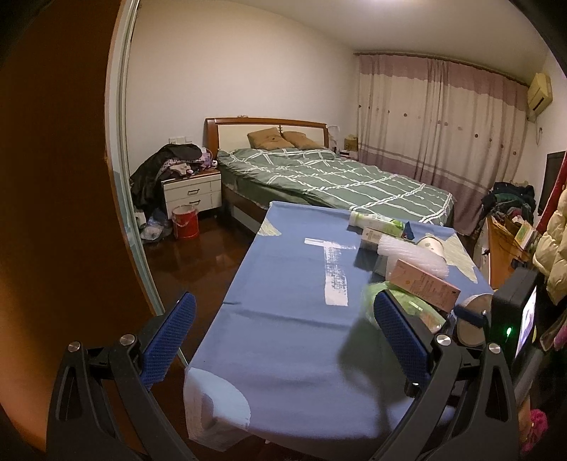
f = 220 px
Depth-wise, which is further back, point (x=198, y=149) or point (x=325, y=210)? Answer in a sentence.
Comparing how far point (x=198, y=149) and point (x=325, y=210) are from the camera, the farther is point (x=198, y=149).
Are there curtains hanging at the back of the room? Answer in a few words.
Yes, there are curtains.
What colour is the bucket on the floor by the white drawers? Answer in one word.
Red
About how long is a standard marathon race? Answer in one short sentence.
A standard marathon is about 42.2 kilometres long.
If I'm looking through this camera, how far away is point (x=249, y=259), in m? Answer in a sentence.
The estimated depth of point (x=249, y=259) from the camera is 0.43 m.
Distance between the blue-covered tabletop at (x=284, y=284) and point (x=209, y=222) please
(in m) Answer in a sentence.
The distance separating the blue-covered tabletop at (x=284, y=284) and point (x=209, y=222) is roughly 1.94 m.
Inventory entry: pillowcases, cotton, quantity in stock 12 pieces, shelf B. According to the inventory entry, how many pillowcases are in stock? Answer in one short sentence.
There are 12 pieces in stock.
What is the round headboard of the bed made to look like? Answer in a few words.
The headboard isn't round; it's roughly rectangular.
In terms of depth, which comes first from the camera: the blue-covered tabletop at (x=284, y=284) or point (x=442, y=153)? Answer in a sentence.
Comparing the blue-covered tabletop at (x=284, y=284) and point (x=442, y=153), the smaller distance from the camera belongs to the blue-covered tabletop at (x=284, y=284).
